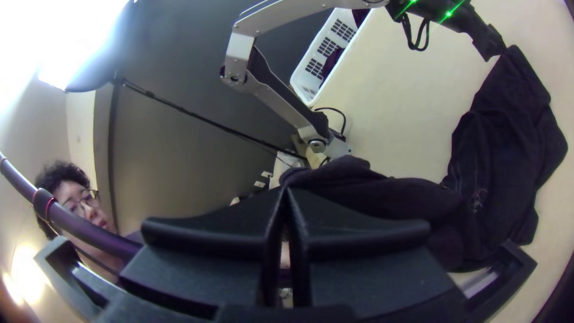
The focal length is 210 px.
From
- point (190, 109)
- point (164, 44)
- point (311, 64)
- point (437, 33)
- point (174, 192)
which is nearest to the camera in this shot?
point (437, 33)

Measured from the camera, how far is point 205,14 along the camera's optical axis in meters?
1.25

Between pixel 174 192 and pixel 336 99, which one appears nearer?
pixel 336 99

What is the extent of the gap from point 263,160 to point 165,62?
4.389 ft

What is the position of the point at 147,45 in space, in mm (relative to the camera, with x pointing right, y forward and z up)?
(-1116, 1246, 733)

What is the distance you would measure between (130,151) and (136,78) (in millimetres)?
815

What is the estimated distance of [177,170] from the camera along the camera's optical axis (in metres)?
1.92

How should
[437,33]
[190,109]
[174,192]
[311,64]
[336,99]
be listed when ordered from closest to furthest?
[437,33], [336,99], [311,64], [190,109], [174,192]

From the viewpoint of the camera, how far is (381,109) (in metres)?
0.48

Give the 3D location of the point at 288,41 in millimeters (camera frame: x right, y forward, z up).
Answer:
(8, 1481, 745)

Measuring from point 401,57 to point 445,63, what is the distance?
14.5cm

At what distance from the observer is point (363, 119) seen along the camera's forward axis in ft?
1.73

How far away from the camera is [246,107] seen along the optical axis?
1.70m

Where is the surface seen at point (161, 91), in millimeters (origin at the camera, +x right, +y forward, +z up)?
(-1055, 1455, 384)

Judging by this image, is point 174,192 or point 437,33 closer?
point 437,33

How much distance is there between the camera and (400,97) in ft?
1.43

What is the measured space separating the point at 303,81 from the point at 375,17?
56.4 centimetres

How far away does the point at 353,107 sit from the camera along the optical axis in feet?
1.91

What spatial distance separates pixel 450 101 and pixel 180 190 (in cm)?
240.4

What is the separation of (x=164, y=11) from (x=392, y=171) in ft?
5.72

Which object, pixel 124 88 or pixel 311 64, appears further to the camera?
pixel 124 88

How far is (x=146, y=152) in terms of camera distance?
1.74 meters

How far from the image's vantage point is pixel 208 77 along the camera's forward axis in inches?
59.21
